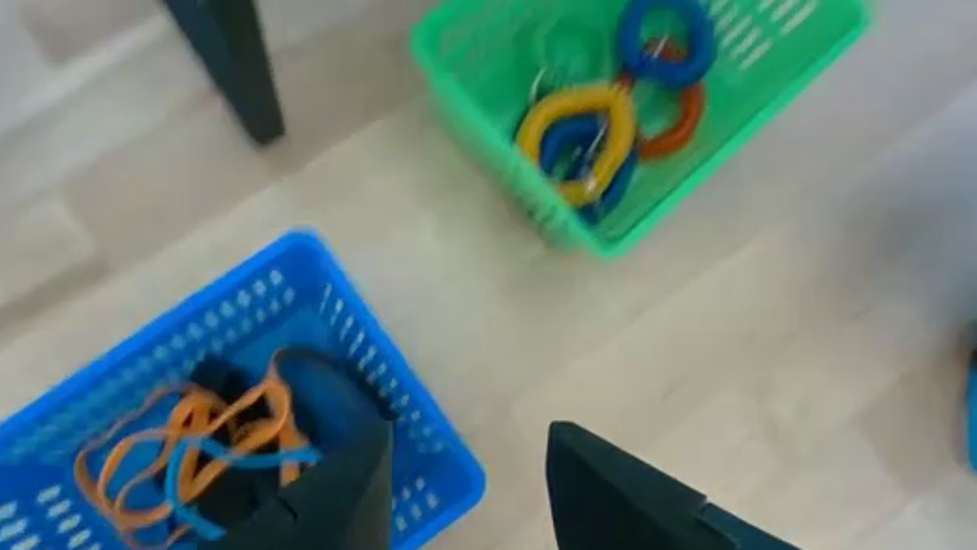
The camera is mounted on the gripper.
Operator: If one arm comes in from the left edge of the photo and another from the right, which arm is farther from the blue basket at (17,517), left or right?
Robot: Right.
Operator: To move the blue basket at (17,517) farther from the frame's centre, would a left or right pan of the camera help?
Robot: Right.
